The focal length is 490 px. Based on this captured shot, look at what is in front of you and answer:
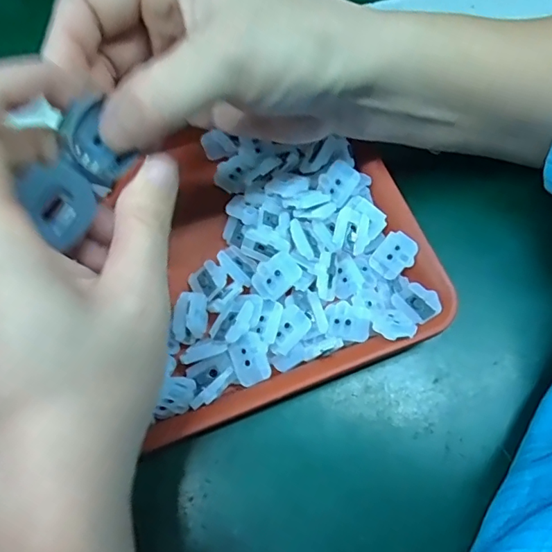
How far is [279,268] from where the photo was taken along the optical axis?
21.7 cm

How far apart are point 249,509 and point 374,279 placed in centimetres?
11.9

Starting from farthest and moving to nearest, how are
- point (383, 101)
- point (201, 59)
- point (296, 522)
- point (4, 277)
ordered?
1. point (296, 522)
2. point (383, 101)
3. point (201, 59)
4. point (4, 277)

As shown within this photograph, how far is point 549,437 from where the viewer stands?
0.197 meters

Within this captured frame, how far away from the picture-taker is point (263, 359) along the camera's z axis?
0.684 ft

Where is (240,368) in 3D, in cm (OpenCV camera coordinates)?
(-1.5, 4.0, 21.0)

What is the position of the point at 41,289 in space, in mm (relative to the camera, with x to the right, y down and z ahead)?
(-65, 4, 135)

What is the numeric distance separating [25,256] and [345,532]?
17.5cm

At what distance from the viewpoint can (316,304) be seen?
0.730ft

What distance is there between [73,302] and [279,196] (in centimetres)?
12.1

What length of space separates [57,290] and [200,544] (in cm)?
13.0

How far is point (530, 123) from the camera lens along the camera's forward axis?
21.5 centimetres

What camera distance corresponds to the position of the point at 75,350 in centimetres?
13.5

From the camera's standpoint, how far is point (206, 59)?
15.3cm

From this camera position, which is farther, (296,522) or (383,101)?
(296,522)

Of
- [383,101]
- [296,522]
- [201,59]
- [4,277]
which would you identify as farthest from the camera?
[296,522]

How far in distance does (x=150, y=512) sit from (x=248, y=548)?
44 mm

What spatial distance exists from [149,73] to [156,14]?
0.134 ft

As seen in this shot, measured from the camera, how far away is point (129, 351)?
14.3 cm

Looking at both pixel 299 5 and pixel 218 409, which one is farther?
pixel 218 409

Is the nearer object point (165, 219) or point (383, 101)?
point (165, 219)

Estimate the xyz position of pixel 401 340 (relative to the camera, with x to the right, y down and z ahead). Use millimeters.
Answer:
(54, 28, 210)

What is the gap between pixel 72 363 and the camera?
13.4 centimetres
